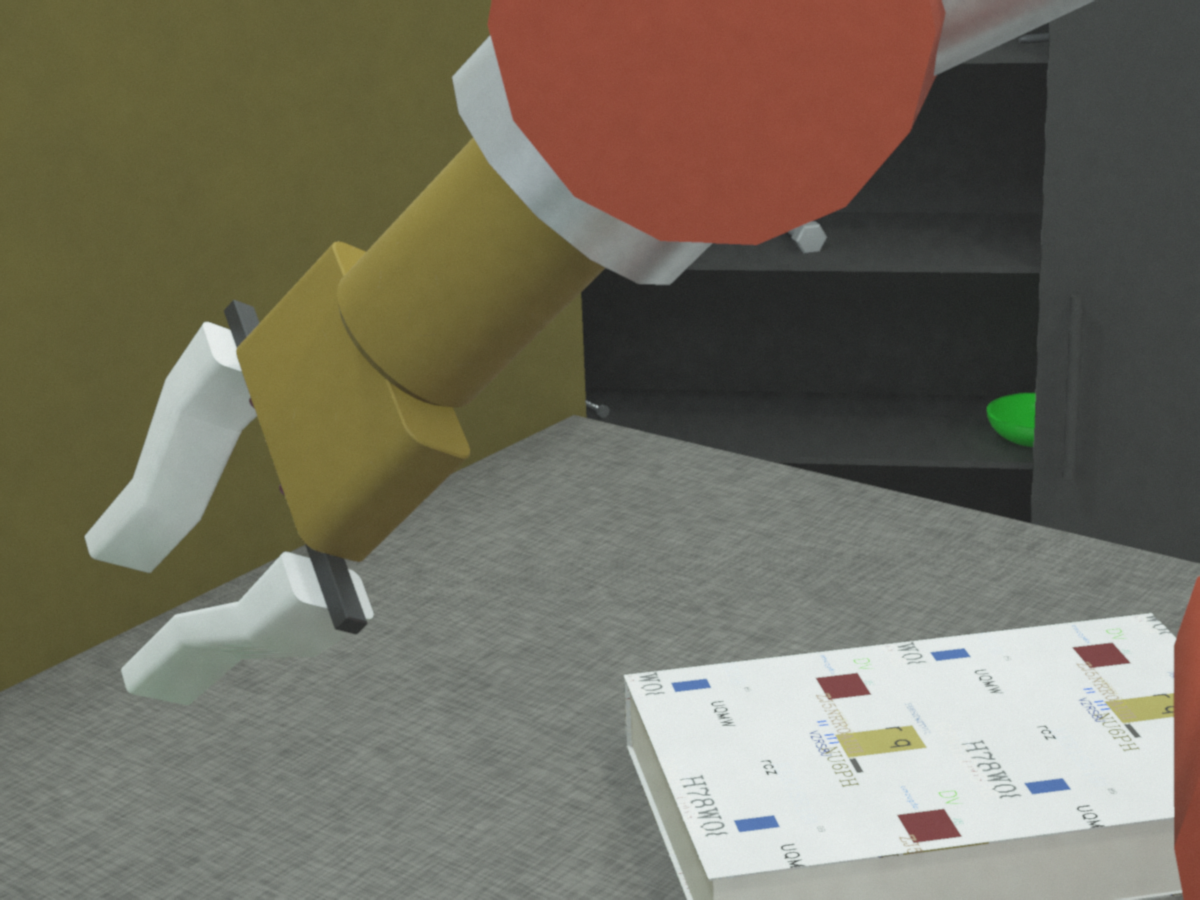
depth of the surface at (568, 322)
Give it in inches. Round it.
51 inches
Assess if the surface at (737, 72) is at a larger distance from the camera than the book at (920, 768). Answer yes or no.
No
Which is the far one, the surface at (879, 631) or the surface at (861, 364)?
The surface at (861, 364)
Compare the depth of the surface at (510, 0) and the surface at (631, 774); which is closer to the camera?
The surface at (510, 0)
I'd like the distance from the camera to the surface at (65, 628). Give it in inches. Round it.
40 inches
